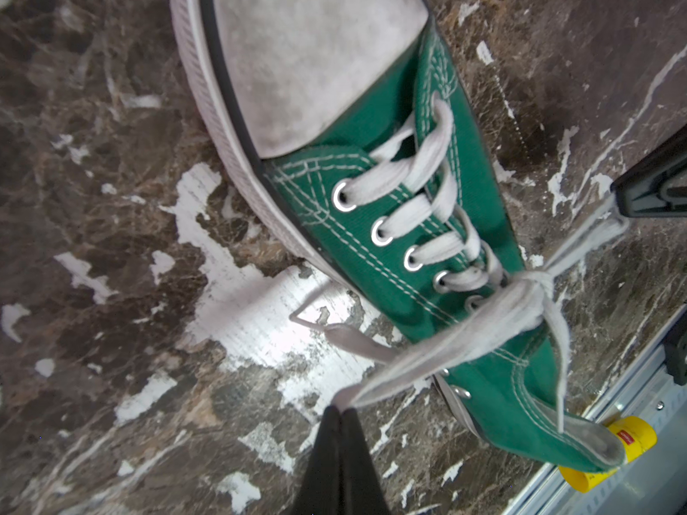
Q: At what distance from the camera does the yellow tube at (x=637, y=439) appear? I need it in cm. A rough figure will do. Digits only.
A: 26
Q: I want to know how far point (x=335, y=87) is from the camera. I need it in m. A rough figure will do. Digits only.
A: 0.08
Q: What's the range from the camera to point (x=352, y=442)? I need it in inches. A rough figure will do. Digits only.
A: 3
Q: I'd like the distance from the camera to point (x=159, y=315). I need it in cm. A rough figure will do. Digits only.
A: 11
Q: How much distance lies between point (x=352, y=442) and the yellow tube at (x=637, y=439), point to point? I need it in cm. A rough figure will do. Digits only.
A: 34
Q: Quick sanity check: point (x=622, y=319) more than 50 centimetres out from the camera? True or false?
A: False
